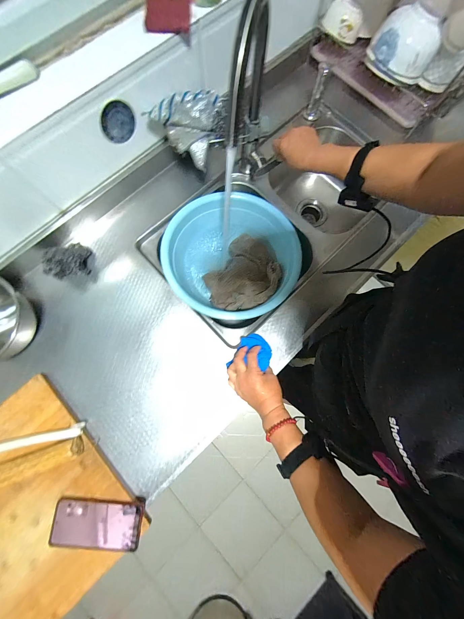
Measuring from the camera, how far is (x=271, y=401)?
41.4 centimetres

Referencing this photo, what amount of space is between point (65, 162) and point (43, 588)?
0.80 m

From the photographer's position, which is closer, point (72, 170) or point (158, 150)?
point (72, 170)

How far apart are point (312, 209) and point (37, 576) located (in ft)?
3.70

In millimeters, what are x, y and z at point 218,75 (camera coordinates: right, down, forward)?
(-34, -574, 558)

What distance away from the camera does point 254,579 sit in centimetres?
103.7

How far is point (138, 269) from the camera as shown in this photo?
1.841 feet

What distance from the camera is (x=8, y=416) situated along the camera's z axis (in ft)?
1.56

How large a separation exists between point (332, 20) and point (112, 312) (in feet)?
3.07

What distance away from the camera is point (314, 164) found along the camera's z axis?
45.1 cm

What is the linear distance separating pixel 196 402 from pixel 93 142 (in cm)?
60.6

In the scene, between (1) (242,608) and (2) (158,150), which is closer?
(2) (158,150)

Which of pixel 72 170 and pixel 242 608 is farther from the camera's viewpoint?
pixel 242 608

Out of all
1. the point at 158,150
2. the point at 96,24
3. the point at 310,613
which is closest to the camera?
the point at 96,24

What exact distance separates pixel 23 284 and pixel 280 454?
2.237ft

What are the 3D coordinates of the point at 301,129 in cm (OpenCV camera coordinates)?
(14.2, -37.0, 46.7)

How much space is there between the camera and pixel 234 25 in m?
0.48

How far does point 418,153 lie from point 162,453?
68.4cm

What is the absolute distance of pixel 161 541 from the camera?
1084 millimetres

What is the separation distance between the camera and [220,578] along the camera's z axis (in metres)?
1.05

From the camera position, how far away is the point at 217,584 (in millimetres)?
1051

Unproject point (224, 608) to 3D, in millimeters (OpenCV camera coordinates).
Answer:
(-34, 1278, 973)

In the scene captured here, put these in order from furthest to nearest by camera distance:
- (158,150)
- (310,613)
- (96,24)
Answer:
1. (310,613)
2. (158,150)
3. (96,24)
